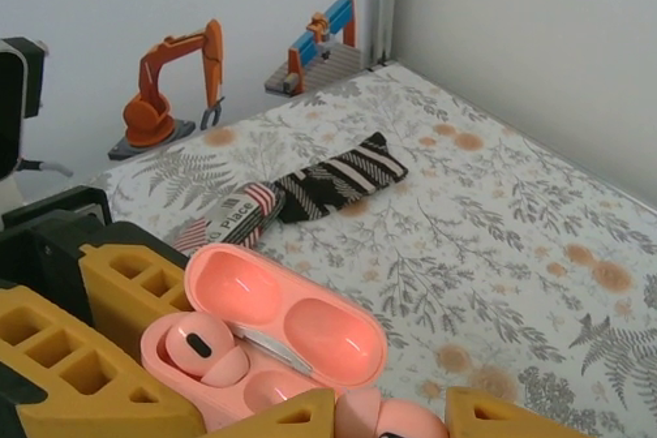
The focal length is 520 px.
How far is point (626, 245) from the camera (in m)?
0.572
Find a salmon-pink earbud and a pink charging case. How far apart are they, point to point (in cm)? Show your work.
Salmon-pink earbud: pixel (201, 347), depth: about 12.7 cm
Pink charging case: pixel (233, 283), depth: about 14.3 cm
Gap across the image: about 1.5 cm
Depth gap = 14.3 - 12.7 = 1.6 cm
Distance = sqrt(gap across the image^2 + depth gap^2) = sqrt(1.5^2 + 1.6^2) = 2.2 cm
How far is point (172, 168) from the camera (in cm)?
62.6
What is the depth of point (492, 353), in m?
0.464
